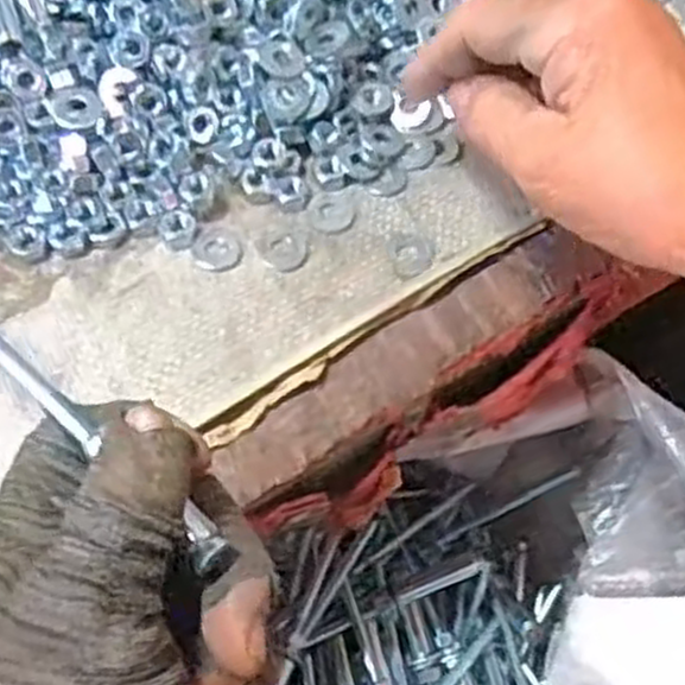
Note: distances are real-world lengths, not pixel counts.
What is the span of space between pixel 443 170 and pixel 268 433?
0.130 meters

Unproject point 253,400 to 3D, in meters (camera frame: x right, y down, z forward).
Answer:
(-0.032, 0.021, 0.335)

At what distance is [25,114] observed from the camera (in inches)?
14.00

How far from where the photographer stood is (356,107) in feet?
1.272

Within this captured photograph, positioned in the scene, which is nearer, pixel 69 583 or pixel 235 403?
pixel 69 583

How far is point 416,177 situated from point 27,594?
23.0cm

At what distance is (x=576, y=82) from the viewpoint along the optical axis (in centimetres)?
29.8

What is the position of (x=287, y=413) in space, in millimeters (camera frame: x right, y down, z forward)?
(-20, 26, 337)

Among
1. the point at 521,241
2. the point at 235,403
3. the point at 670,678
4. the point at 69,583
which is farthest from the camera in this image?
the point at 670,678

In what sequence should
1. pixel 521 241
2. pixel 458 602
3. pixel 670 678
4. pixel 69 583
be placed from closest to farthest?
pixel 69 583
pixel 521 241
pixel 670 678
pixel 458 602

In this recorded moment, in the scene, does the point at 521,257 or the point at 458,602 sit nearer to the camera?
the point at 521,257

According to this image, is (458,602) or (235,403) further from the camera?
(458,602)

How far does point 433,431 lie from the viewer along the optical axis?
355 millimetres

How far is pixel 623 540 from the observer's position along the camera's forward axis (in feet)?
1.460

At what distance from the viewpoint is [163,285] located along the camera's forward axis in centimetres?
35.2

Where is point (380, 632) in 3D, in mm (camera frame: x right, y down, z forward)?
(19, 144, 467)

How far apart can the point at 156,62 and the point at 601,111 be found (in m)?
0.169

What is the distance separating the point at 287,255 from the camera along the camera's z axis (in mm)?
360

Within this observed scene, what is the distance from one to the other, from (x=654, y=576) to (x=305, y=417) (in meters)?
0.205

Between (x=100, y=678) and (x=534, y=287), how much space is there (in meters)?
0.228

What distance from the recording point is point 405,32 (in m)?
0.395

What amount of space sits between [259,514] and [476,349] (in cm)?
10.2

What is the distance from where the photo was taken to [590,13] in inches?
11.64
